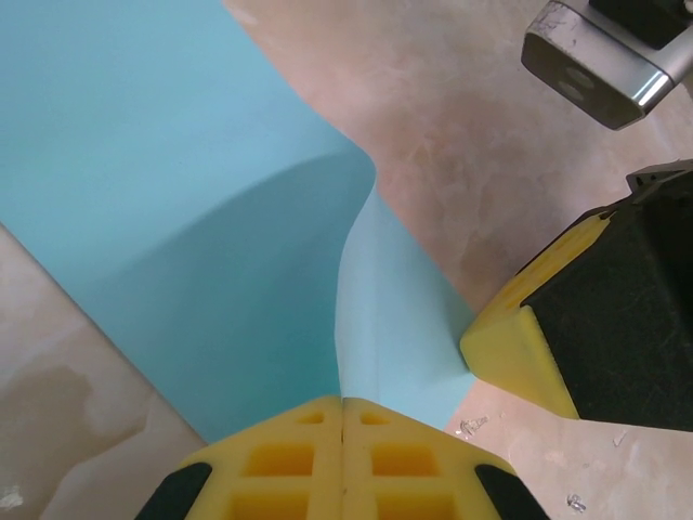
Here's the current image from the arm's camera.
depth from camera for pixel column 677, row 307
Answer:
It's roughly 9.7 cm from the lens.
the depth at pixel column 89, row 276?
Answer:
The camera is 10.8 cm from pixel column 89, row 276.
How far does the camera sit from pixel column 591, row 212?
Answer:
About 15.6 cm from the camera.
